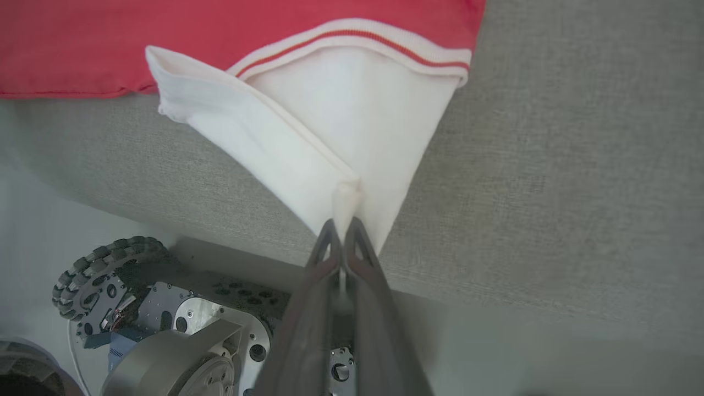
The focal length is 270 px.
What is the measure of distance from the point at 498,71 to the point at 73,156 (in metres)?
0.330

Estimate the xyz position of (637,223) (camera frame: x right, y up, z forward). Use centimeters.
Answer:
(14.5, -0.3, 13.4)

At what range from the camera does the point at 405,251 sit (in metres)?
0.161

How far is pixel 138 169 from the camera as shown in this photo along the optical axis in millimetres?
204

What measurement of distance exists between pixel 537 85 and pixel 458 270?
10.5 cm

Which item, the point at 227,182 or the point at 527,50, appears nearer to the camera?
the point at 527,50

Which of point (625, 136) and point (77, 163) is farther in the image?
point (77, 163)

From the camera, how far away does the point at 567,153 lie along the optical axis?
0.137m

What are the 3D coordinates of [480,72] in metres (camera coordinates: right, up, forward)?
(0.067, 0.077, 0.143)

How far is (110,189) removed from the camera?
0.218 metres

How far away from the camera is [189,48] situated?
170 millimetres

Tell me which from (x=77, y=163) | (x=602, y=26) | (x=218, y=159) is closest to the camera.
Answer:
(x=602, y=26)

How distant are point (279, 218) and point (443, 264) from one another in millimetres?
107

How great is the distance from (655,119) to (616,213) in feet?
0.162

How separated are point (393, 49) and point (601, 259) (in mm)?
156

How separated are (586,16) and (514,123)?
0.061 m

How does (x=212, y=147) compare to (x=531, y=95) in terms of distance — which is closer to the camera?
(x=531, y=95)

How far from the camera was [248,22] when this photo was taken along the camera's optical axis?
15.9 cm

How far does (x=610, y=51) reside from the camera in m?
0.127

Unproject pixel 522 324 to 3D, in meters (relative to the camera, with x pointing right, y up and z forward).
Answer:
(0.097, -0.062, 0.155)

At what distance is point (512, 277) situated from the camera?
0.150m

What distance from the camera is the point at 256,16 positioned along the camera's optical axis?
0.157 meters

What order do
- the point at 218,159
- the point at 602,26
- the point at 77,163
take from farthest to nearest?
1. the point at 77,163
2. the point at 218,159
3. the point at 602,26
